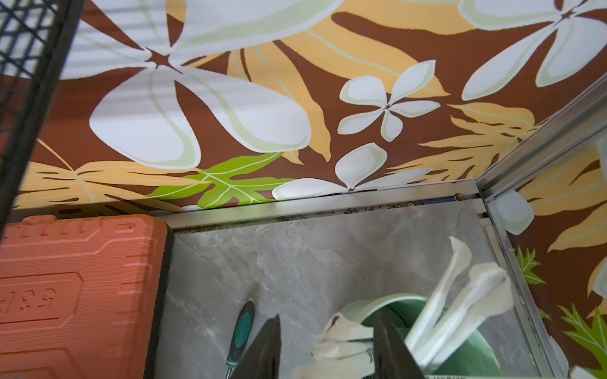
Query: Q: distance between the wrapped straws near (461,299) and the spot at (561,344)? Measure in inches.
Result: 13.1
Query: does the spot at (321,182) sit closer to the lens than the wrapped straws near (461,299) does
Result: No.
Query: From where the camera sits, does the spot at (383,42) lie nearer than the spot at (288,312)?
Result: Yes.
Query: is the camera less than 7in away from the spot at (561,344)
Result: No.
